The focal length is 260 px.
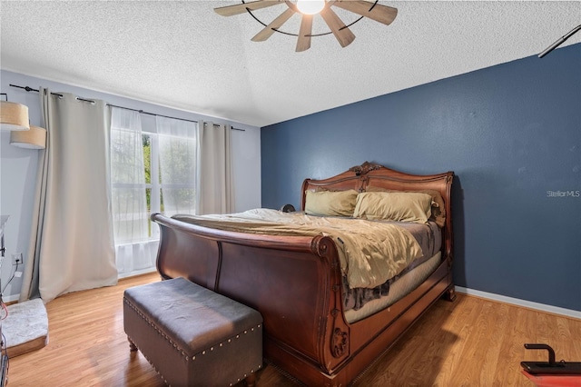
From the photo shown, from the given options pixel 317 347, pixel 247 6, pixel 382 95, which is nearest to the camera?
pixel 317 347

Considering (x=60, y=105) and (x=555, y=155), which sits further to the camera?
(x=60, y=105)

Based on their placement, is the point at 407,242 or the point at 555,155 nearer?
the point at 407,242

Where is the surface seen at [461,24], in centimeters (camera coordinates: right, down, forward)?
(134, -132, 201)

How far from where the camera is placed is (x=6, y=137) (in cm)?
260

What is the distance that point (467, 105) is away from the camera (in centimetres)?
276

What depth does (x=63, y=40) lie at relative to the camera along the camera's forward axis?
2174 mm

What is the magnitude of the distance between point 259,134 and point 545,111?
13.3 feet

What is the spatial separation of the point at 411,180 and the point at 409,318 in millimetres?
1676

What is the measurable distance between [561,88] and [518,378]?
7.94 feet

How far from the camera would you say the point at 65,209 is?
282 cm

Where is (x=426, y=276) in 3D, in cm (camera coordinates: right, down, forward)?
(115, 71, 218)

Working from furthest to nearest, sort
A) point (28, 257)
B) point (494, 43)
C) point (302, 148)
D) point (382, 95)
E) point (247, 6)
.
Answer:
point (302, 148) → point (382, 95) → point (28, 257) → point (494, 43) → point (247, 6)

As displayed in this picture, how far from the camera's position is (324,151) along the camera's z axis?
404 cm

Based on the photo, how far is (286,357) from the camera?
1362 millimetres

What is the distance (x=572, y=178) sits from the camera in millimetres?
2232

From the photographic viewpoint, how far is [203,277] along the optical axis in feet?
6.36

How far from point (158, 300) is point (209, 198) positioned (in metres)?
2.63

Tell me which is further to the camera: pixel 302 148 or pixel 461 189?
pixel 302 148

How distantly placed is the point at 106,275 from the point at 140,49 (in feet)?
8.43

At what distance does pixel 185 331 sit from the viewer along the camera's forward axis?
3.95ft

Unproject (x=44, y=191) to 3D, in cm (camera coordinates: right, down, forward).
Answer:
(-260, -2, 270)

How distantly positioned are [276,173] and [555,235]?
12.2 feet
